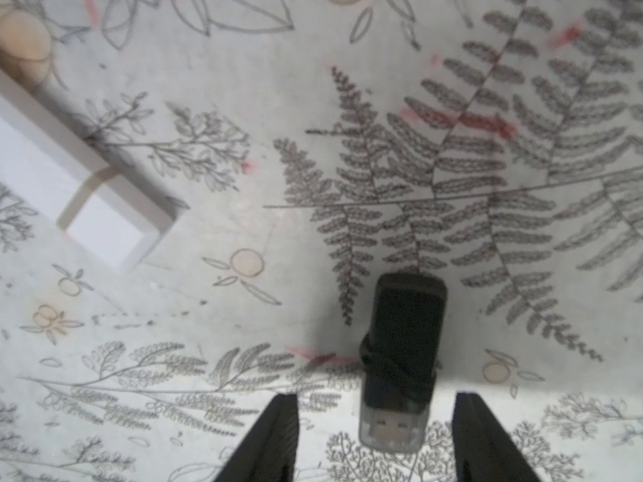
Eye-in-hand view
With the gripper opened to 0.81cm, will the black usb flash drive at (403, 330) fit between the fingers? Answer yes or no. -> No
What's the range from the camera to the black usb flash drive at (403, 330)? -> Around 3.7in.
